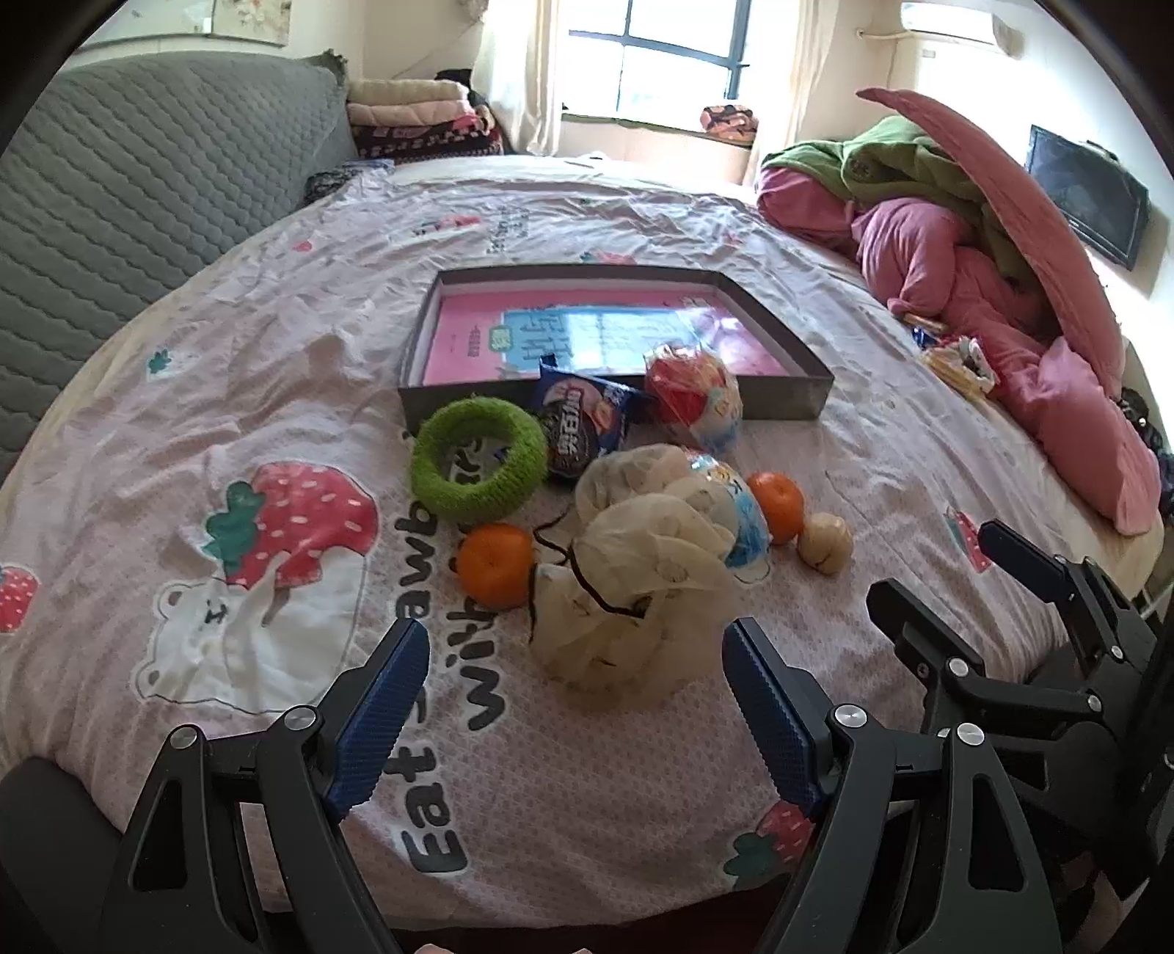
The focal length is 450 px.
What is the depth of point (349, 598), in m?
0.182
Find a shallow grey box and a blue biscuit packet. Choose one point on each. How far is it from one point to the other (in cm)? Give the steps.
Shallow grey box: at (797, 395), depth ≈ 29.3 cm
Blue biscuit packet: at (580, 412), depth ≈ 22.7 cm
Difference across the image ≈ 15.9 cm
Depth difference = 29.3 - 22.7 = 6.6 cm
Straight-line distance = √(difference across the image² + depth difference²) = √(15.9² + 6.6²) = 17.2 cm
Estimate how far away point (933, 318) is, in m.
0.522
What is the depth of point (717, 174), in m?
2.375
